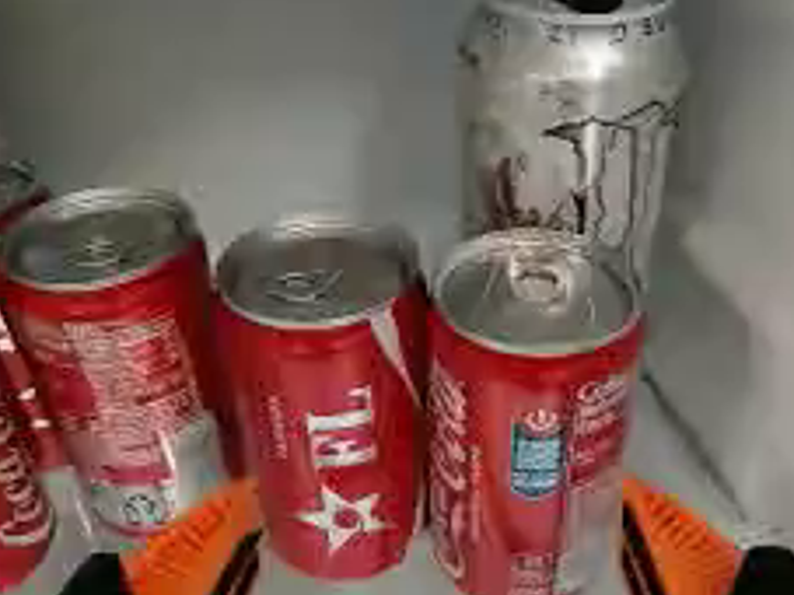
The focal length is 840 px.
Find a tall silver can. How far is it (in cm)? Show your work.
Pixel: (575, 117)
Edge pixels: (461, 89), (674, 132)
Size in the image = √((674 - 461)² + (132 - 89)²) = 217 px
Actual size ≈ 6.1 cm
Distance = focal length × actual size / size in the image = 840 × 6.1 / 217 = 23.6 cm
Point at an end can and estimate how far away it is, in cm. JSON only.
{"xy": [536, 425], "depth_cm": 20.4}
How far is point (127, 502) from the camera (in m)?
0.26
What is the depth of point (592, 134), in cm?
22.7
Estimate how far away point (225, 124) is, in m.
0.39
